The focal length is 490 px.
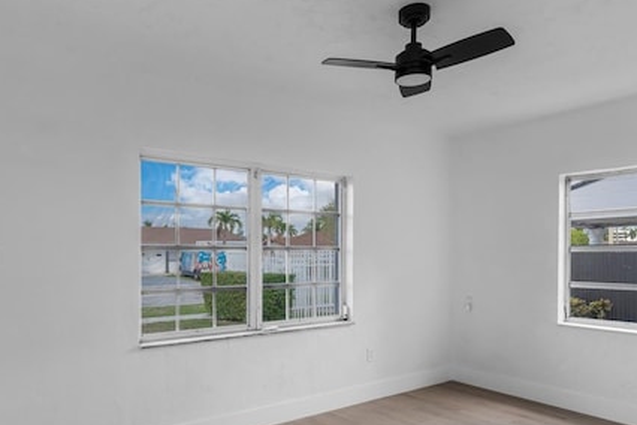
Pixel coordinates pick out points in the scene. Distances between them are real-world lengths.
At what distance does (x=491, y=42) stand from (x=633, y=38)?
1.23 meters

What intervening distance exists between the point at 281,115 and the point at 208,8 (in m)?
1.52

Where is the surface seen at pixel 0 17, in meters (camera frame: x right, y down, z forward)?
(-1.75, -1.07, 2.66)

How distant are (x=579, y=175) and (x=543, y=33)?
2024 millimetres

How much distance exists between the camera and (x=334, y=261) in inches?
181

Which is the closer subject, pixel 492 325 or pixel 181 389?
pixel 181 389

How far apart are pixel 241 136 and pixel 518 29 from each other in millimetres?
2017

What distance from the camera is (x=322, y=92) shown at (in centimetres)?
411

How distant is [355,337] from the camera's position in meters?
4.56

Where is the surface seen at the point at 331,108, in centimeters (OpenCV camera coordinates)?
(10, -92, 448)

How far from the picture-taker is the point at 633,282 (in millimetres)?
4368

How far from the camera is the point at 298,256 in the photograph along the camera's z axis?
4.31m

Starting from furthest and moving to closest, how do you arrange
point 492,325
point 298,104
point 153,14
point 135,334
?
point 492,325 → point 298,104 → point 135,334 → point 153,14

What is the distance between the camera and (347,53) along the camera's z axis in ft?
11.0

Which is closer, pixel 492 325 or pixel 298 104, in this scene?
pixel 298 104

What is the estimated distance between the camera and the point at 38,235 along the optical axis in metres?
2.91

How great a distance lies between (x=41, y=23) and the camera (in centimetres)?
275

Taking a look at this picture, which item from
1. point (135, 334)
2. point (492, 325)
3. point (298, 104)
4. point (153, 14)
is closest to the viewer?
point (153, 14)

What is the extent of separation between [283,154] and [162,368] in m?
1.96

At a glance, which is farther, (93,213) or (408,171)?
(408,171)

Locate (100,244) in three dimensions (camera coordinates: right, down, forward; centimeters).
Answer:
(-145, 21, 315)

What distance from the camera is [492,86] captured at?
4006mm

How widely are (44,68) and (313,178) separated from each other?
2285 mm
